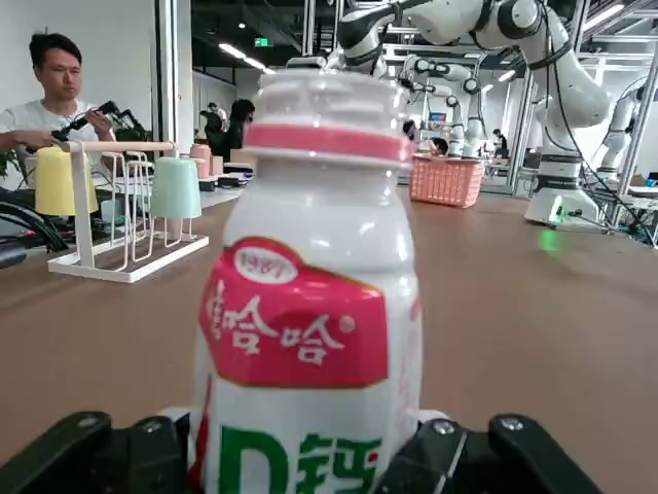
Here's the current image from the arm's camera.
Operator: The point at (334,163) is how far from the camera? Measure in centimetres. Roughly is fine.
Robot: Roughly 8cm.
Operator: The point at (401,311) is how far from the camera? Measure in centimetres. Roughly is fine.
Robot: Roughly 9cm.
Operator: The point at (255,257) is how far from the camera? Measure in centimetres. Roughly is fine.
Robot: Roughly 8cm.
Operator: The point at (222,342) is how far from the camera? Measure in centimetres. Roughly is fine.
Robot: Roughly 8cm.
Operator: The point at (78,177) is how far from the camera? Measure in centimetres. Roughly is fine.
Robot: Roughly 51cm.
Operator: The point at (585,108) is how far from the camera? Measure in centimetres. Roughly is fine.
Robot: Roughly 106cm.
